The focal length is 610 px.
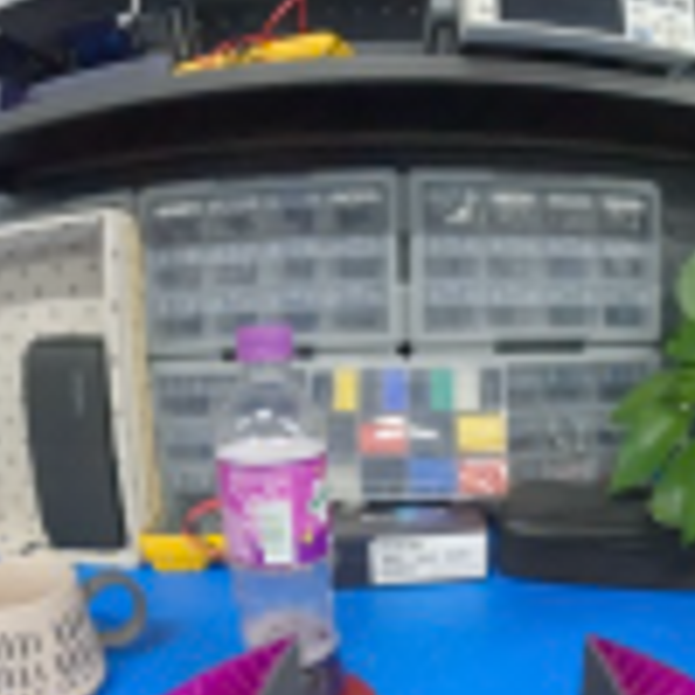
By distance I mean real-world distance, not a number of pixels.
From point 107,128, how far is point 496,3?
39.8 cm

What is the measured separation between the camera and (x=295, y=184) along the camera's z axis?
0.61 meters

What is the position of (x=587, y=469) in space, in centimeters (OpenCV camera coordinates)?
(26.4, 13.2, 62.8)

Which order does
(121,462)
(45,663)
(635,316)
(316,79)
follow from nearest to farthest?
(45,663)
(316,79)
(121,462)
(635,316)

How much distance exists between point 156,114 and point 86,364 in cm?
24.7

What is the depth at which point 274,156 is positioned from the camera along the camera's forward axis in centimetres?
78.1

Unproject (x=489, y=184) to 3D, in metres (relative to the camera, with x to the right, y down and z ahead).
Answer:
(0.141, -0.170, 0.597)

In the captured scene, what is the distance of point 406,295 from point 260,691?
1.711 ft

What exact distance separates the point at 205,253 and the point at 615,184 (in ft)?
1.44

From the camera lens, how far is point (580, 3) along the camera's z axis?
0.41 metres

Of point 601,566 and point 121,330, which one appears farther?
point 121,330

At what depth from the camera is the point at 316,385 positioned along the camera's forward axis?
58.9cm

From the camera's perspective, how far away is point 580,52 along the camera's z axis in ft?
1.48

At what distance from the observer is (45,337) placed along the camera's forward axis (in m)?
0.57

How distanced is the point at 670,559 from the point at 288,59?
0.56 m

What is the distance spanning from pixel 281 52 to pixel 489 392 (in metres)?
0.38

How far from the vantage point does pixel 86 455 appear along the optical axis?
557 millimetres

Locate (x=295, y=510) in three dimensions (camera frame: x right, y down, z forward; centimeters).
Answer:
(-2.7, 8.1, 29.8)

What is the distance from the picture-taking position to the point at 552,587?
1.565 ft

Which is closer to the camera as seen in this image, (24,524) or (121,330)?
(121,330)

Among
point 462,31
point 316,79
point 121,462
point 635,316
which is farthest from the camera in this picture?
point 635,316

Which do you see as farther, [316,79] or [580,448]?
[580,448]

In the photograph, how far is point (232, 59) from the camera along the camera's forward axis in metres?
0.54
